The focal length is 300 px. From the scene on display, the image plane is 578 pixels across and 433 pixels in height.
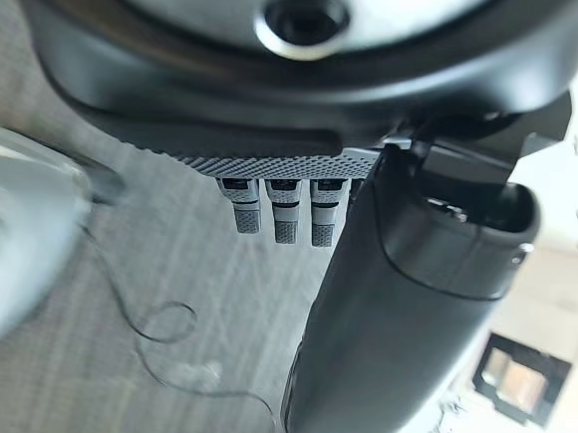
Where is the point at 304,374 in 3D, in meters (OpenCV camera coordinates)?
(0.004, 0.042, 0.078)

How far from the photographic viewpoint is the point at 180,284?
0.812 meters

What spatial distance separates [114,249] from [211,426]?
0.735 m

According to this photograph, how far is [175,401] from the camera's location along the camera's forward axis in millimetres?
898

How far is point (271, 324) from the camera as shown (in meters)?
1.075

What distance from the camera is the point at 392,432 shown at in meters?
0.074

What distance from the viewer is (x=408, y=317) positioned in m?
0.060

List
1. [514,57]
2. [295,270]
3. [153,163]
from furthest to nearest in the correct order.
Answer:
[295,270] > [153,163] > [514,57]

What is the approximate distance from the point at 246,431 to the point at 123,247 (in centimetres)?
91.0

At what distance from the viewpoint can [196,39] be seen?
1.98 inches

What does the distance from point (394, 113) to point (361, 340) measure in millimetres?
46

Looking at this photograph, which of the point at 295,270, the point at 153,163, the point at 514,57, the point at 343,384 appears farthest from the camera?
the point at 295,270

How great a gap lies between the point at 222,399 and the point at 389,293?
3.822 feet

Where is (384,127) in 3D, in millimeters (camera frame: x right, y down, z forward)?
(18, -16, 55)

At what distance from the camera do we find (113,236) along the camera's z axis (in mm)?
685

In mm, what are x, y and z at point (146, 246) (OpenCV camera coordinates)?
(-335, 72, 735)

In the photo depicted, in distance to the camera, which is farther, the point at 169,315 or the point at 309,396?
the point at 169,315

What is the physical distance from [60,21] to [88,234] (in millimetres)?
714

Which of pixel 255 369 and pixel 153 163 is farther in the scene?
pixel 255 369

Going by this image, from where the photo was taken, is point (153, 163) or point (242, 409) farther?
point (242, 409)

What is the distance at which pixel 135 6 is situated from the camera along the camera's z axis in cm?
4.9

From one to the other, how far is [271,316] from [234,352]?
6.62 inches

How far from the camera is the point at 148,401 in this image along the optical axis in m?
0.841
